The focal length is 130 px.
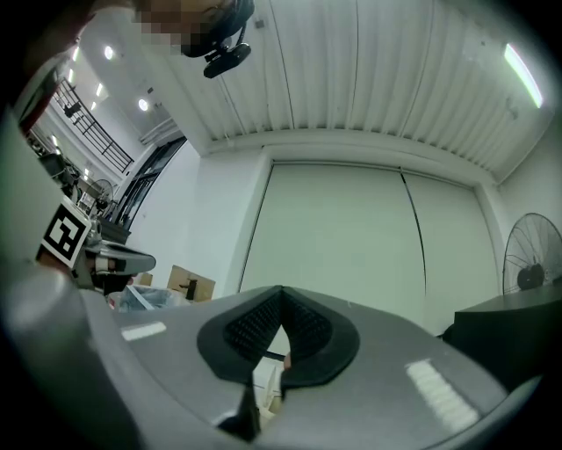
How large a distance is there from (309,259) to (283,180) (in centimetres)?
100.7

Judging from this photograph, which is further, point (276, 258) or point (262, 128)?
point (262, 128)

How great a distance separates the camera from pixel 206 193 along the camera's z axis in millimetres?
1484

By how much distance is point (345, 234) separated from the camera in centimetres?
117.6

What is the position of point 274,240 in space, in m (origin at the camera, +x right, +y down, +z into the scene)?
(-0.088, 0.175, 1.275)

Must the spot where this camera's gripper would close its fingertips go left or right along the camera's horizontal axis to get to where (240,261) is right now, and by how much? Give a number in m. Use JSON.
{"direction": "left", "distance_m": 0.392}

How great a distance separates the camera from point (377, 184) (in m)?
1.36

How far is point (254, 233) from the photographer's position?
53.16 inches

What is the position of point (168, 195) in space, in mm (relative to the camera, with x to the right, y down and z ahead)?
(-1832, -426, 1694)

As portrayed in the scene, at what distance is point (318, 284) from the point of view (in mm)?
1027

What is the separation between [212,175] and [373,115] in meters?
2.25

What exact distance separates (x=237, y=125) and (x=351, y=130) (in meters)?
1.61

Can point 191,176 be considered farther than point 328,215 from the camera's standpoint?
Yes

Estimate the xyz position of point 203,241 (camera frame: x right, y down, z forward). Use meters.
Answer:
(-0.782, 0.184, 1.171)

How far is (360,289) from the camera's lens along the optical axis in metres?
0.94

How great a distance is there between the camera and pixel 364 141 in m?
1.36

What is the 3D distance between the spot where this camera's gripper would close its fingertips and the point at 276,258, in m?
1.12

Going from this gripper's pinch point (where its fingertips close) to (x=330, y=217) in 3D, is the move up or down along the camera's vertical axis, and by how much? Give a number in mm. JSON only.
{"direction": "up", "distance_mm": 101}

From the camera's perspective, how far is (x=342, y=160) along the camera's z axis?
1574mm

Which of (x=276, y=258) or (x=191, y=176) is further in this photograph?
(x=191, y=176)

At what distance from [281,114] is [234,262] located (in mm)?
1825

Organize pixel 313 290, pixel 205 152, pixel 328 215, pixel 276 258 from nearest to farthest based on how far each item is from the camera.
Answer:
1. pixel 313 290
2. pixel 276 258
3. pixel 328 215
4. pixel 205 152

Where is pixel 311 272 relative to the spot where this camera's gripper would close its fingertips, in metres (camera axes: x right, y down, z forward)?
(0.245, 0.380, 0.974)

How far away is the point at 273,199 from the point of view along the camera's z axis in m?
1.50

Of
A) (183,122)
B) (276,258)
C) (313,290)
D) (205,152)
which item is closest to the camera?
(313,290)

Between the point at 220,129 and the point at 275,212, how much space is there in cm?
166.9

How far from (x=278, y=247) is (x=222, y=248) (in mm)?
512
